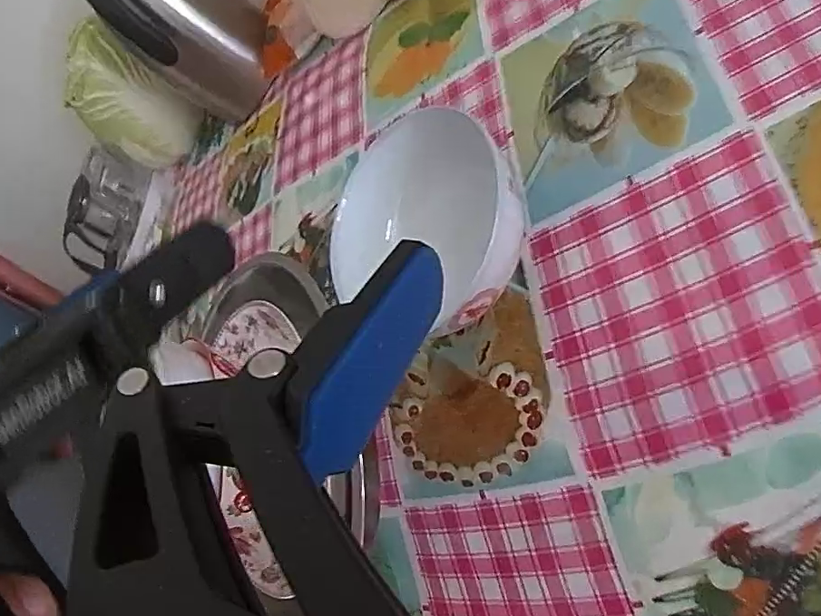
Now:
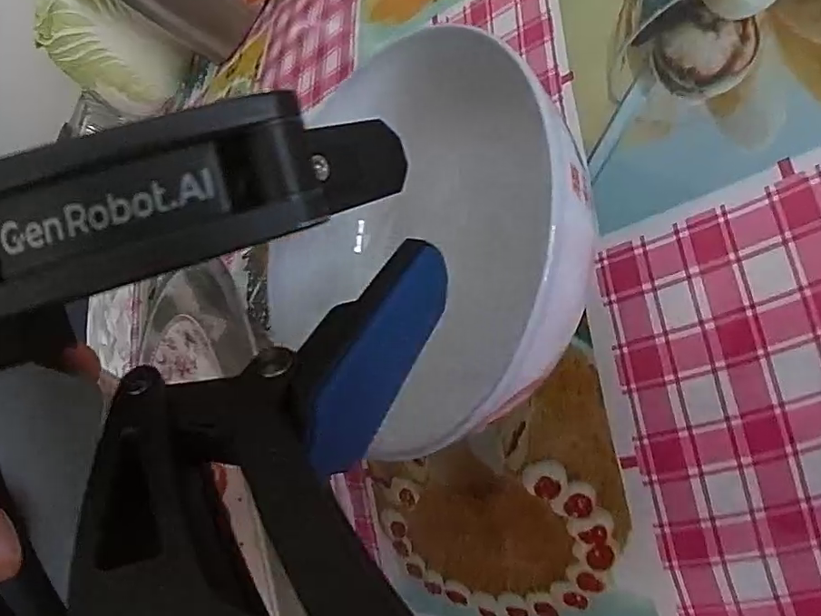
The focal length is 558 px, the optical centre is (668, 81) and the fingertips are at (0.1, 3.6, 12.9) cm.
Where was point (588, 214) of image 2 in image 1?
[522, 214]
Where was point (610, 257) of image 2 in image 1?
[536, 237]
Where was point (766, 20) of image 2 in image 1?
[623, 95]
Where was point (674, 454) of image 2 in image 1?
[573, 346]
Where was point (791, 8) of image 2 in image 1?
[638, 87]
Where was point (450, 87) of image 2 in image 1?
[436, 150]
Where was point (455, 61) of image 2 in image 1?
[439, 133]
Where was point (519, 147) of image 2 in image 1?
[481, 174]
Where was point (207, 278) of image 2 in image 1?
[274, 270]
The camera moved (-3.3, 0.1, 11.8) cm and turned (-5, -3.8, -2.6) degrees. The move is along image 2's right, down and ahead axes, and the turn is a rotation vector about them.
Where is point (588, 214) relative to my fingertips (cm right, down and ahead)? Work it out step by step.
Match in image 1: (522, 214)
Lens distortion: too large to triangulate
Estimated depth ≈ 11.7 cm
Right of the camera = (x - centre x) · depth / focal length = (588 - 668) · 11.7 / 558 = -1.7 cm
Down from the camera = (y - centre y) · depth / focal length = (214 - 81) · 11.7 / 558 = 2.8 cm
From the fingertips = (right, down, depth) - fingertips = (-1.7, 2.8, 11.7) - (0.1, 3.6, 12.9) = (-1.8, -0.8, -1.2) cm
Between the fingers? maybe
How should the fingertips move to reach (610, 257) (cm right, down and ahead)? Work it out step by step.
Match in image 1: (536, 237)
Lens distortion: too large to triangulate
Estimated depth ≈ 15.3 cm
Right of the camera ≈ -1.7 cm
Down from the camera ≈ 5.0 cm
From the fingertips = (right, down, depth) - fingertips = (-1.7, 5.0, 15.3) - (0.1, 3.6, 12.9) = (-1.8, 1.4, 2.4) cm
Between the fingers? no
